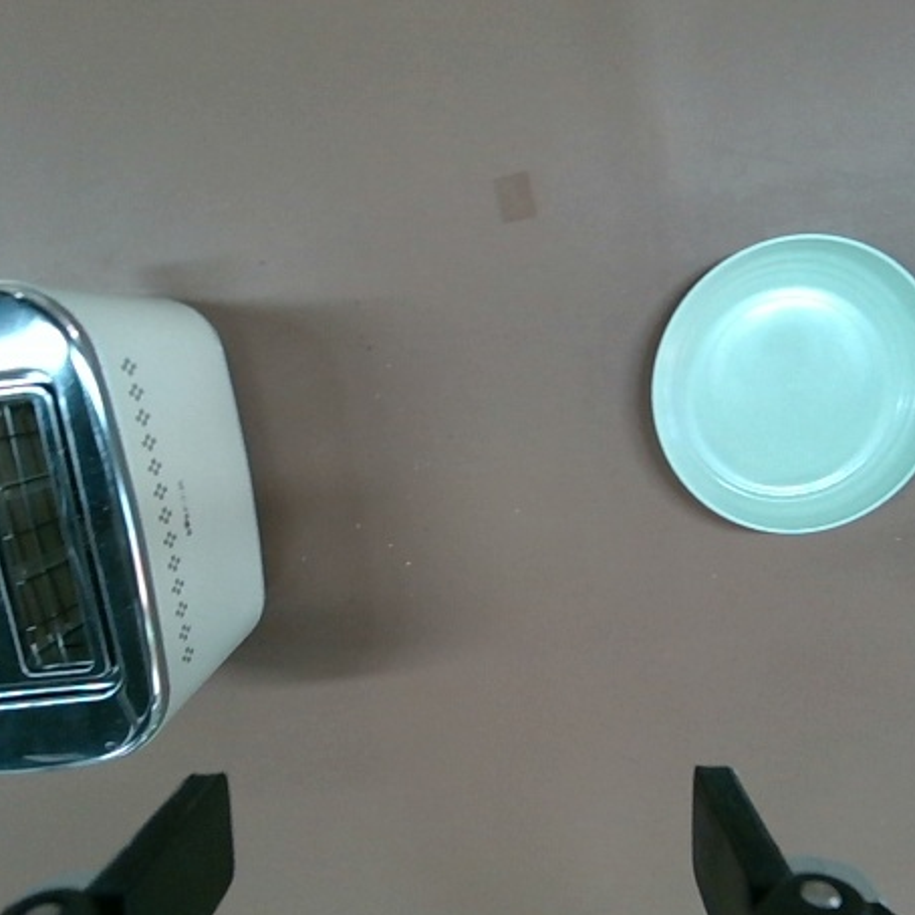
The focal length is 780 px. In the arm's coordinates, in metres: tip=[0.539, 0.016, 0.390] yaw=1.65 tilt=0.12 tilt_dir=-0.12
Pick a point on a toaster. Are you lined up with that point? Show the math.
Toaster: at (168, 504)
Where the gripper would land: (515, 465)
Error right in the picture ≈ -0.183 m
Error up in the picture ≈ 0.006 m (measured parallel to the ground, though from here the point appears below the landing spot)
Picture right, in the arm's axes = (cos(yaw), sin(yaw)) = (cos(1.65), sin(1.65)) = (-0.079, 0.997)
Picture up, in the arm's axes = (-sin(yaw), cos(yaw)) = (-0.997, -0.079)
Move = error right × picture right + error up × picture up = -0.183 × (-0.079, 0.997) + 0.006 × (-0.997, -0.079) = (0.008, -0.183) m
Goal = tip + move = (0.539, 0.016) + (0.008, -0.183) = (0.547, -0.167) m
Distance to move = √(0.008² + (-0.183)²) = 0.183 m
Lined up (within 0.02 m)? 0.183 ≥ 0.02, so no
